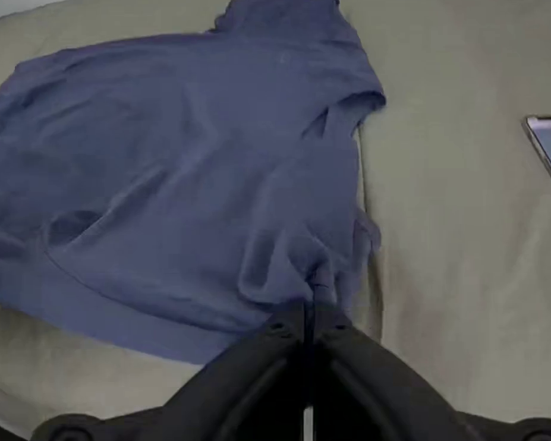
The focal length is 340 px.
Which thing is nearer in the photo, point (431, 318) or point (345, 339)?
point (345, 339)

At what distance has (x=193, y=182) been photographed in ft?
0.85

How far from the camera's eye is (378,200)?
10.09 inches

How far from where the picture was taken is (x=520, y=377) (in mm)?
164

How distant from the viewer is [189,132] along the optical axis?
0.30 meters

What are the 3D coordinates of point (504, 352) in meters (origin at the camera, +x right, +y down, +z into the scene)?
(0.142, 0.092, 0.176)

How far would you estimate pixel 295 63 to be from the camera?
0.35m

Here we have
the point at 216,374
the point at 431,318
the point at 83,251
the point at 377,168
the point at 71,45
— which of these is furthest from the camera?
the point at 71,45

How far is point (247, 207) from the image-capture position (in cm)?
24.3

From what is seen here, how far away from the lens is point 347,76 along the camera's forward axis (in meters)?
0.33

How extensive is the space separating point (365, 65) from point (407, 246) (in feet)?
0.73

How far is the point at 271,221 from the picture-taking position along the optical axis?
0.754ft

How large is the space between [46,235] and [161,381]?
14.2 centimetres

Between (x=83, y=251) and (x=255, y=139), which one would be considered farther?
(x=255, y=139)

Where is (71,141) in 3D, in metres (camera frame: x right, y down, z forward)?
(-0.216, -0.073, 0.309)

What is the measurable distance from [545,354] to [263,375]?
206 millimetres

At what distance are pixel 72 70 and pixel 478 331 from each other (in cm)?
56.8

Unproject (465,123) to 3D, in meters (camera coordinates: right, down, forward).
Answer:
(0.188, -0.091, 0.289)

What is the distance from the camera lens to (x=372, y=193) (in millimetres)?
261

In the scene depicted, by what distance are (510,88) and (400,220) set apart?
24.4 cm

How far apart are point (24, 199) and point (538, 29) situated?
0.72 metres

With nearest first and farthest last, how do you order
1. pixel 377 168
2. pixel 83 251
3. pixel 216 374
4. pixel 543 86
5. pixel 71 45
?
pixel 216 374
pixel 83 251
pixel 377 168
pixel 543 86
pixel 71 45

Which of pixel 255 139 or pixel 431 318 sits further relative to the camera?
pixel 255 139
